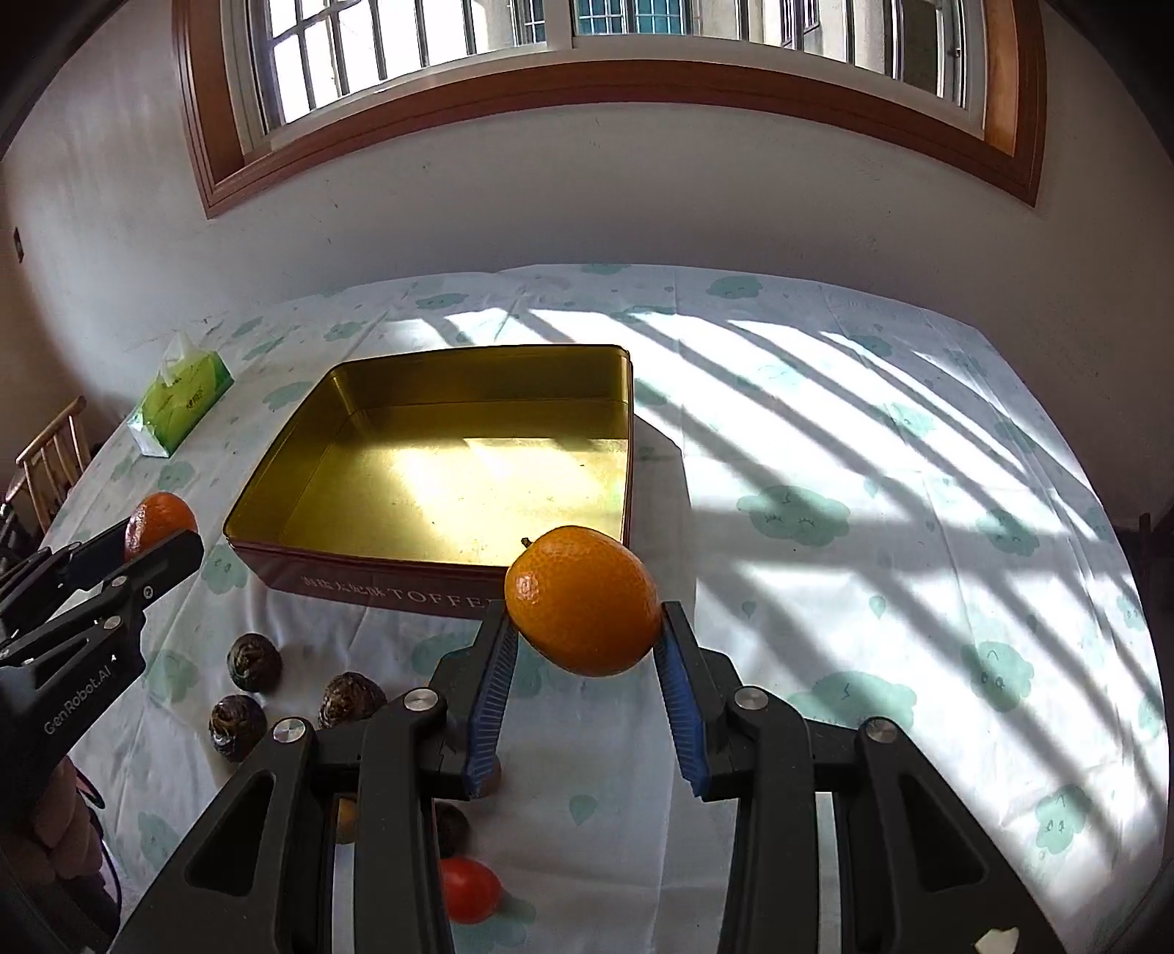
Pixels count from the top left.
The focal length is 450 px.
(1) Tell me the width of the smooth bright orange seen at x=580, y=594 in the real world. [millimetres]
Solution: 39
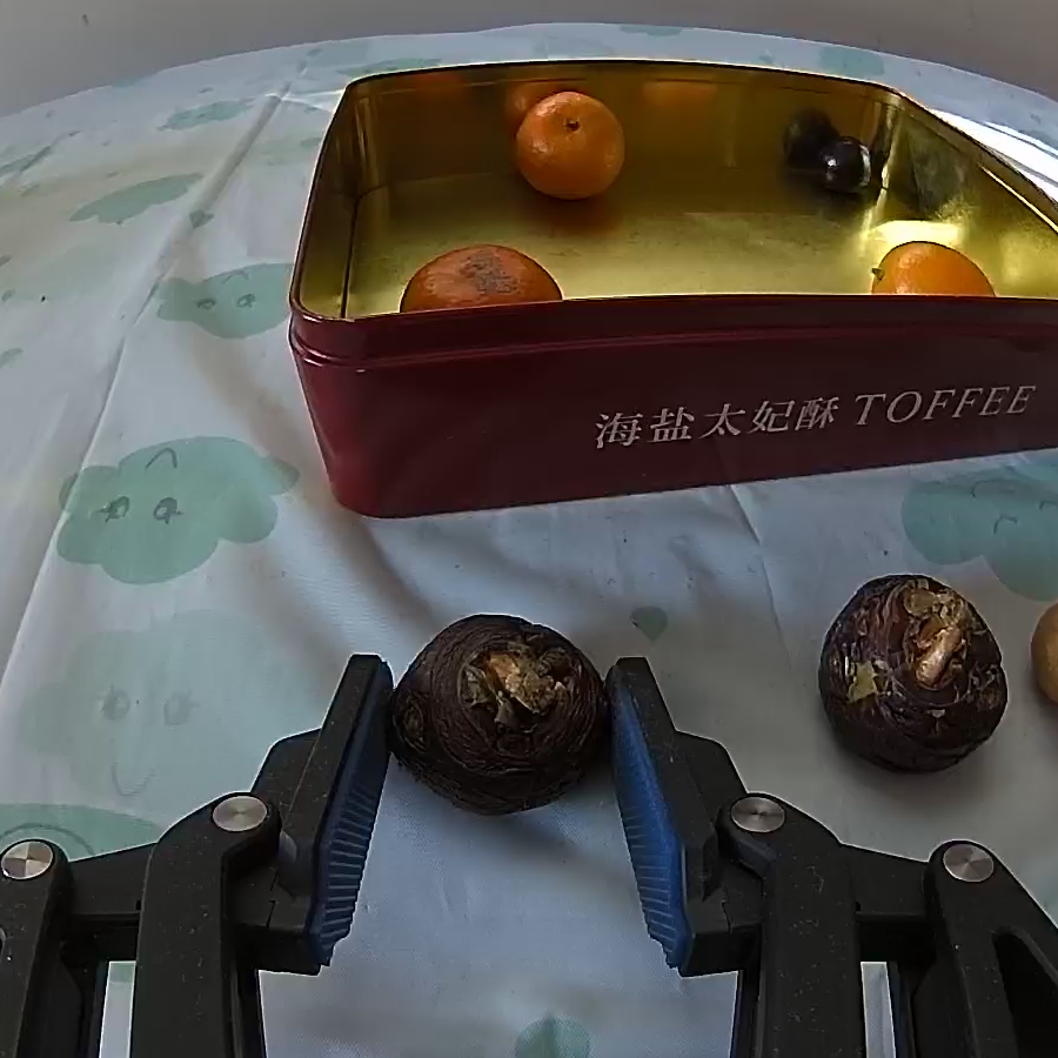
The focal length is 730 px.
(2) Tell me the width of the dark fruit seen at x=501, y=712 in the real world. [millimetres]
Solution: 33
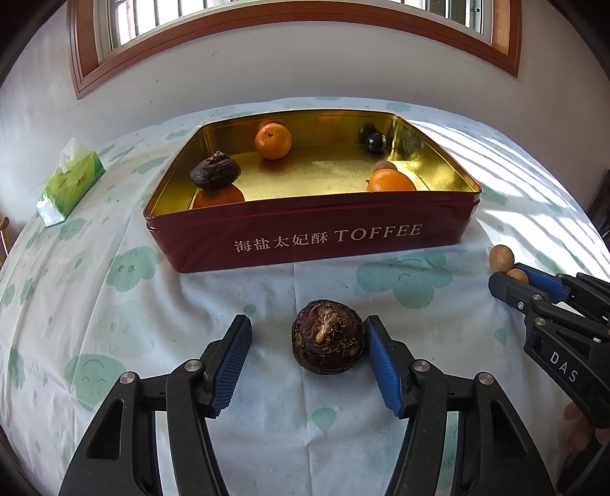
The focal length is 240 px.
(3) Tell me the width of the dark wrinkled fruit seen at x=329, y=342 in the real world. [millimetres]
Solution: 35
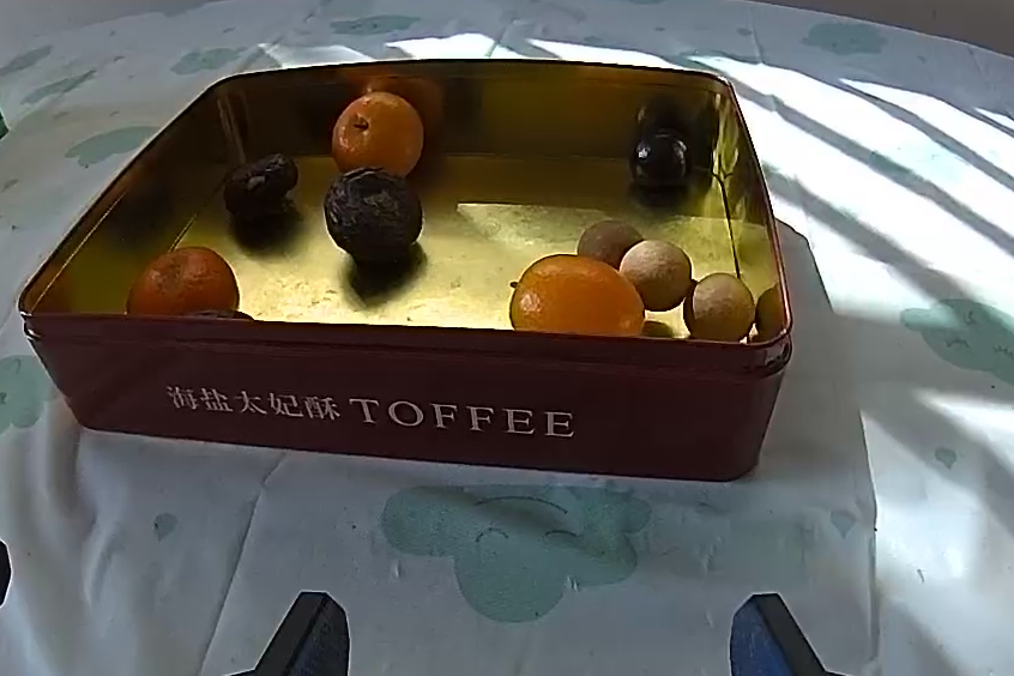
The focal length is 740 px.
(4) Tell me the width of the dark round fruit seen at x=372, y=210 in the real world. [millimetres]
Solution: 37
